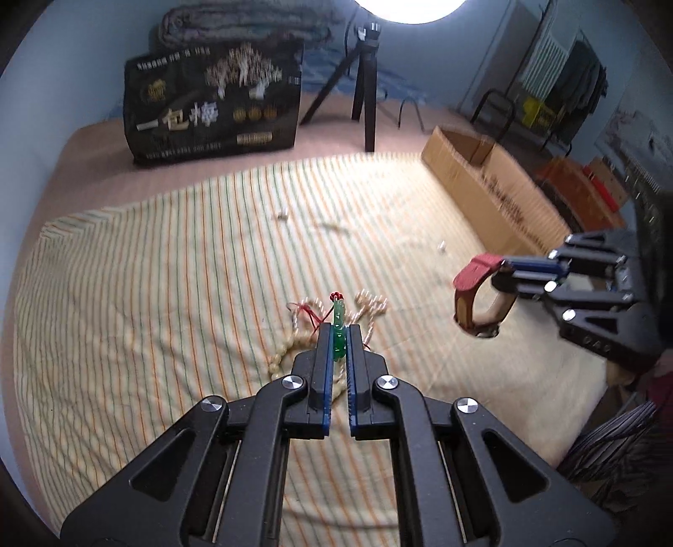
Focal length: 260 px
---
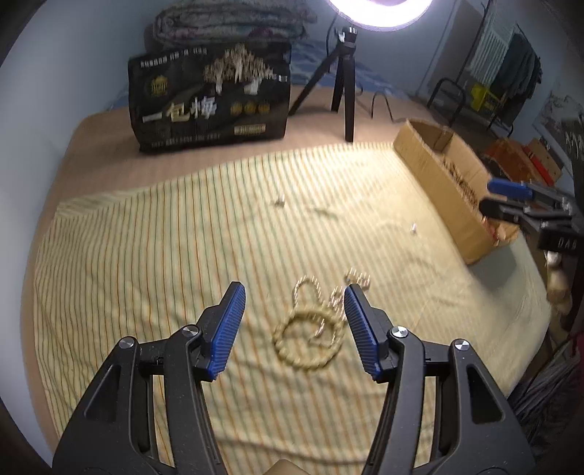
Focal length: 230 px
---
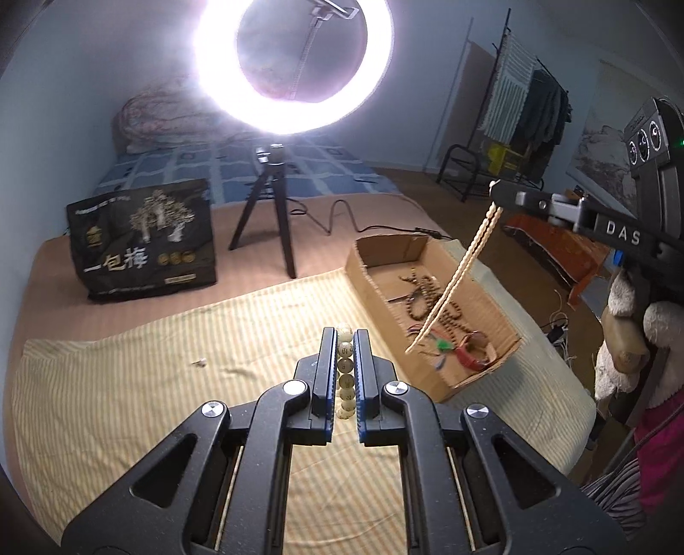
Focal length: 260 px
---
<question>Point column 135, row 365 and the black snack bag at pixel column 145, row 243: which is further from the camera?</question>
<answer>The black snack bag at pixel column 145, row 243.</answer>
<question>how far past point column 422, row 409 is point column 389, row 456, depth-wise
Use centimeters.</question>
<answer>16.0 cm.</answer>
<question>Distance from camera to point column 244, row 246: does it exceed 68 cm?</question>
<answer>No.</answer>
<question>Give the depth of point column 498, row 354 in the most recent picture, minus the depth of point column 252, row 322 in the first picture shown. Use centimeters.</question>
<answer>14.7 cm.</answer>
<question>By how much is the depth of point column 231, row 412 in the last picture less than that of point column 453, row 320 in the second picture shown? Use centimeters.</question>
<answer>13.6 cm.</answer>
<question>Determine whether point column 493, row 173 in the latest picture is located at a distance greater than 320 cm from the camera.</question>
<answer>No.</answer>
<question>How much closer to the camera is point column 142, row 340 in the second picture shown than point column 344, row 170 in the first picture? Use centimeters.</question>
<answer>16.4 cm.</answer>
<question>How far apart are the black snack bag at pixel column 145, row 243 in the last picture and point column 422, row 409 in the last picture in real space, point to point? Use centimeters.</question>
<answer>38.1 cm.</answer>
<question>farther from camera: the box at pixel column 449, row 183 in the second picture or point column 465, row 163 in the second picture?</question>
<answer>Point column 465, row 163 in the second picture.</answer>
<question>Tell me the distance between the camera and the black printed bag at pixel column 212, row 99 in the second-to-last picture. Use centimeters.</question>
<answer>26.4 cm.</answer>
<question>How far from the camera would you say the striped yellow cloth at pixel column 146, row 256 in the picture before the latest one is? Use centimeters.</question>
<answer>19.3 cm.</answer>
